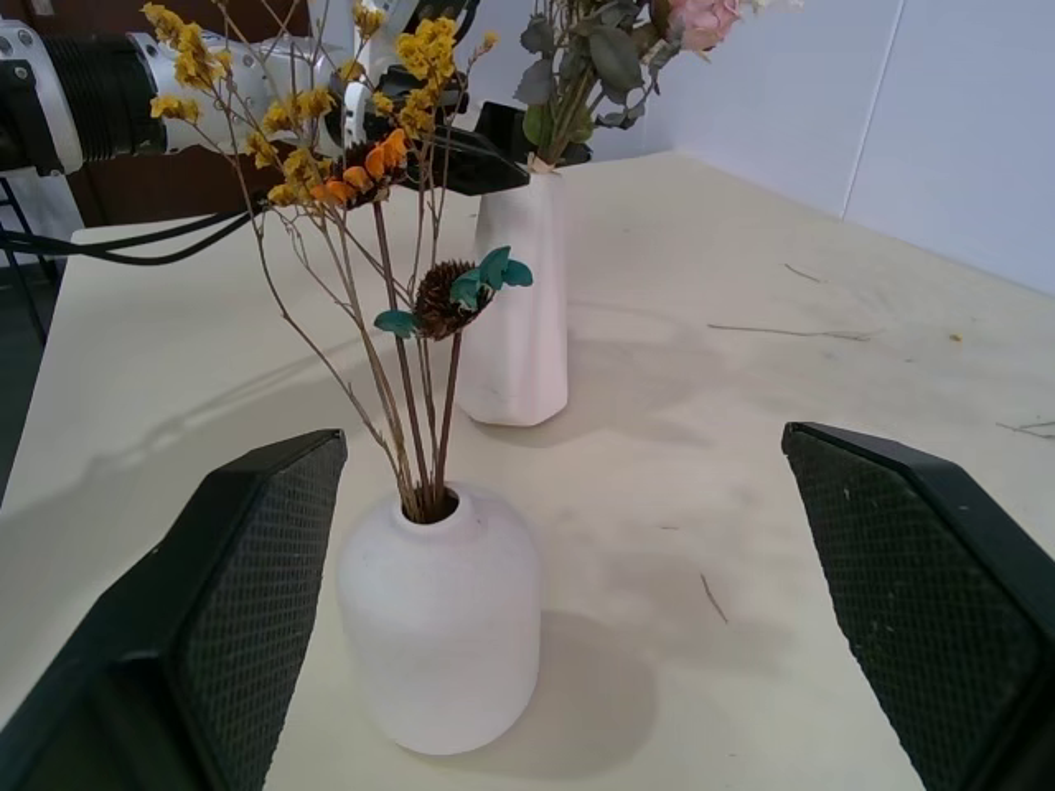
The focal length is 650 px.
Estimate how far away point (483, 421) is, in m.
0.398
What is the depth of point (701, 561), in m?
0.329
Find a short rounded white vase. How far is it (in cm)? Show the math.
Location: (440, 600)
Opposite edges: (350, 639), (539, 603)
Span in pixels = √((539 − 350)² + (639 − 603)²) = 192 px
Actual span ≈ 6.4 cm
Depth = focal length × actual span / span in pixels = 650 × 6.4 / 192 = 21.7 cm
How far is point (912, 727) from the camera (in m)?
0.072
